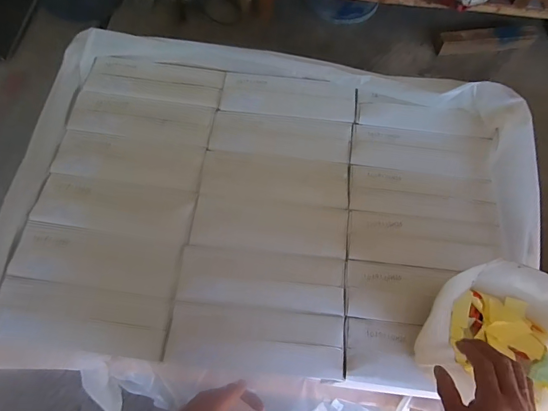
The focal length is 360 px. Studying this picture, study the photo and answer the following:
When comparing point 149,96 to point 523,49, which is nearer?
point 149,96

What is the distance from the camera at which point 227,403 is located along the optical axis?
1.491 ft

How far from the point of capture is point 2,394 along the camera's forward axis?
129.4cm

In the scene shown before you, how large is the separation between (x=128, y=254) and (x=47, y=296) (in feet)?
0.54

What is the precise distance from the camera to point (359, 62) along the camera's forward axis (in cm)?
203.2

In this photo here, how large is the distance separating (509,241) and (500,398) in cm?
46.2

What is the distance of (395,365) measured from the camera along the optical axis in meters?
0.62

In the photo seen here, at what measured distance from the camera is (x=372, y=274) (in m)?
0.70

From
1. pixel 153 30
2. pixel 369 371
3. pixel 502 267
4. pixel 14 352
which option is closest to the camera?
pixel 502 267

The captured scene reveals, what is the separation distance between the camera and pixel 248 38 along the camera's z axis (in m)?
2.02

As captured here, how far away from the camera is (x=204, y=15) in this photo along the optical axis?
200.8 centimetres

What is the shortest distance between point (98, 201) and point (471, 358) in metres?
0.71

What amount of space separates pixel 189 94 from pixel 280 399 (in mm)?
970

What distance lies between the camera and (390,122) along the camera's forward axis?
837 millimetres

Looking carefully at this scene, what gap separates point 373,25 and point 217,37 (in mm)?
847

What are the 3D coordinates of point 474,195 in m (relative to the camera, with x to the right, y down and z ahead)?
(0.420, -0.020, 0.758)

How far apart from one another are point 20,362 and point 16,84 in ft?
5.62

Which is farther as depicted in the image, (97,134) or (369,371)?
(97,134)

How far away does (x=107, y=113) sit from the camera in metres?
0.82

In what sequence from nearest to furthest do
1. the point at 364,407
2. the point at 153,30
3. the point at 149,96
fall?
the point at 149,96 → the point at 364,407 → the point at 153,30

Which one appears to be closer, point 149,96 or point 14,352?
point 14,352

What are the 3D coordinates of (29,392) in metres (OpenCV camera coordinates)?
(-0.882, 0.676, 1.297)

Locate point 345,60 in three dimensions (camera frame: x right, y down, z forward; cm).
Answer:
(39.7, -80.0, 206.0)
